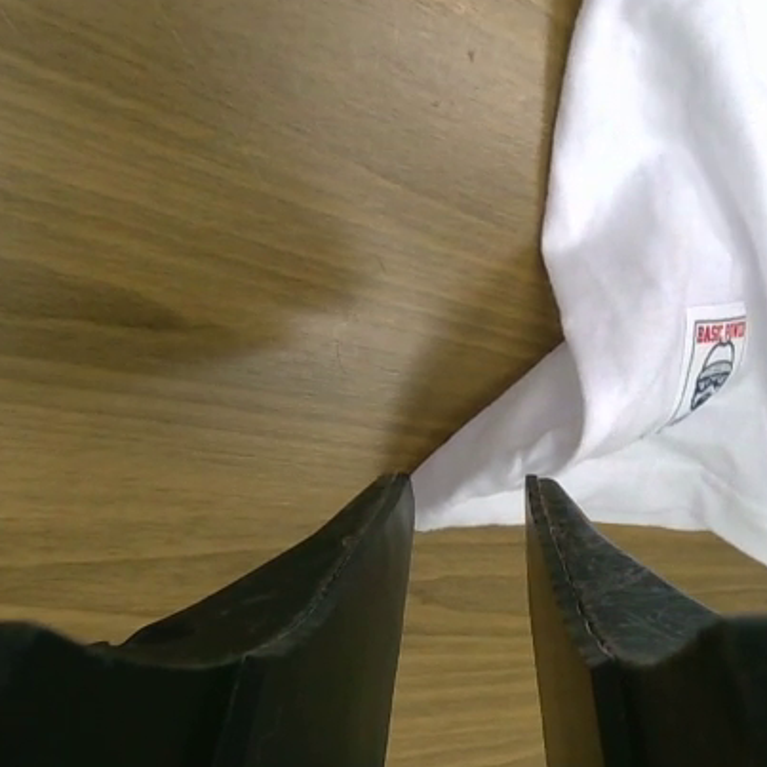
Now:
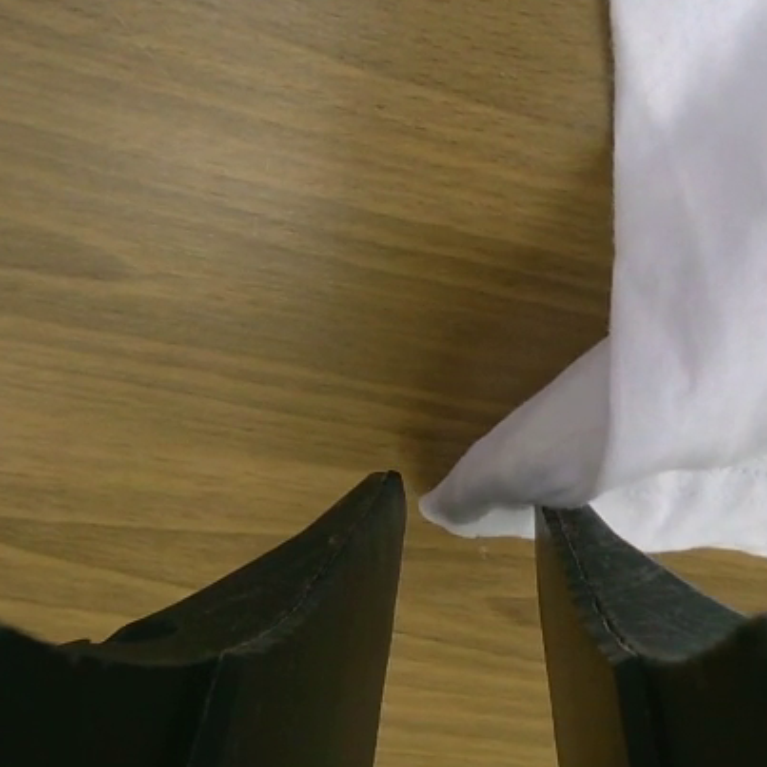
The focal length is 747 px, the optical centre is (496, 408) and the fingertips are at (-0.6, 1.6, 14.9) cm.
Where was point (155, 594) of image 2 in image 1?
[115, 627]
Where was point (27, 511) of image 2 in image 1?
[1, 557]
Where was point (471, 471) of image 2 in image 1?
[446, 469]
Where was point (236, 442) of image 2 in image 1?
[235, 468]
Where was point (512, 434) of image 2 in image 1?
[487, 435]
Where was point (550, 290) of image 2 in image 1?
[488, 337]
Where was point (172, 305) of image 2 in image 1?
[211, 350]
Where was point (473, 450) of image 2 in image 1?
[435, 456]
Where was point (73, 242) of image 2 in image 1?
[138, 298]
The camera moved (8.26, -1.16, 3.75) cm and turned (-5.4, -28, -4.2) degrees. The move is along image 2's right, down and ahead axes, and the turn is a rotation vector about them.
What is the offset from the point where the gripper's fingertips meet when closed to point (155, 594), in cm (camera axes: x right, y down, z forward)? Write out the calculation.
In image 1: (115, 627)
Lens distortion: small
With the camera's turn undone = (115, 627) rotated by (5.4, 28, 4.2) degrees = (502, 519)
Disparity in x = 502 - 155 = 347 px
Pixels from centre = 502 - 496 = 6 px
Depth = (focal length * move right - pixels from centre * move ahead) / disparity = (747 * 8.26 - 6 * 3.75) / 347 = (6170.22 - 22.5) / 347 = 6147.72 / 347 = 17.7 cm
Right of the camera ~ -8.2 cm
Down from the camera ~ 4.5 cm
From the fingertips = (right, down, depth) - fingertips = (-8.2, 4.5, 17.7) - (-0.6, 1.6, 14.9) = (-7.6, 2.9, 2.8) cm
Would closing now pinch that exact spot? no
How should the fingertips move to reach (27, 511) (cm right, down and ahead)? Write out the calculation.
In image 1: (1, 557)
Lens distortion: small
With the camera's turn undone = (1, 557) rotated by (5.4, 28, 4.2) degrees = (421, 447)
Disparity in x = 421 - 27 = 394 px
Pixels from centre = 421 - 496 = -75 px
Depth = (focal length * move right - pixels from centre * move ahead) / disparity = (747 * 8.26 - (-75) * 3.75) / 394 = (6170.22 - (-281.25)) / 394 = 6451.47 / 394 = 16.4 cm
Right of the camera = (x - centre x) * depth / focal length = (27 - 496) * 16.4 / 747 = -10.3 cm
Down from the camera = (y - centre y) * depth / focal length = (511 - 408) * 16.4 / 747 = 2.3 cm
From the fingertips = (right, down, depth) - fingertips = (-10.3, 2.3, 16.4) - (-0.6, 1.6, 14.9) = (-9.7, 0.7, 1.5) cm
Would closing now pinch that exact spot? no
